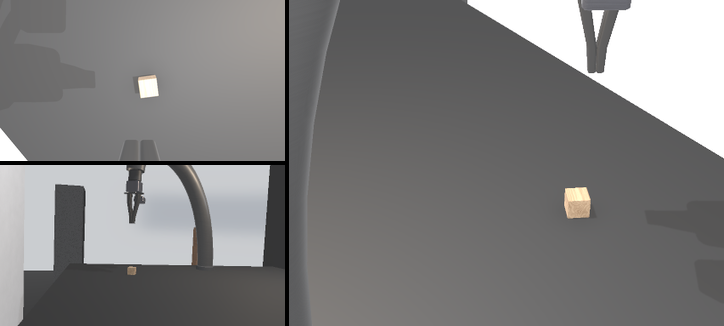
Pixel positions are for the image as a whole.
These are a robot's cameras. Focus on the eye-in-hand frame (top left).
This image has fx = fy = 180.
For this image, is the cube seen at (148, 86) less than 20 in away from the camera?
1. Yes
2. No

1.

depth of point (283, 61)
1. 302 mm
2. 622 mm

1.

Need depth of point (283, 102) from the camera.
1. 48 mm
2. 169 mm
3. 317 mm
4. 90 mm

3.

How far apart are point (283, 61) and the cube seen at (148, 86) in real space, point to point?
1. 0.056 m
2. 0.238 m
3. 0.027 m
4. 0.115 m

2.

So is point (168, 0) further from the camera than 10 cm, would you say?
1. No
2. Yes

2.

